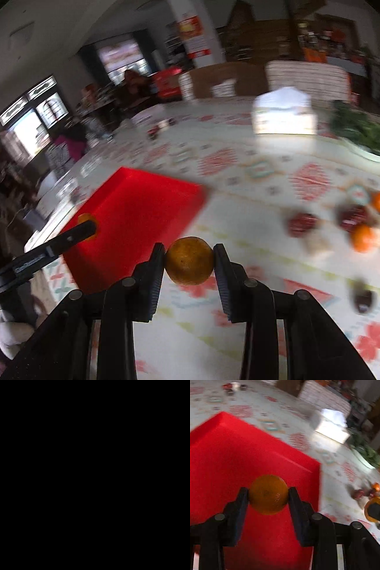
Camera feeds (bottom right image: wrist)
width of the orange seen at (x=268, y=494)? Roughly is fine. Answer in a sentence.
The physical width of the orange seen at (x=268, y=494) comes out to 3 centimeters.
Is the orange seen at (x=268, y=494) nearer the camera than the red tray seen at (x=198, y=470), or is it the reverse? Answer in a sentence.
The nearer to the camera, of the orange seen at (x=268, y=494) and the red tray seen at (x=198, y=470), is the orange.
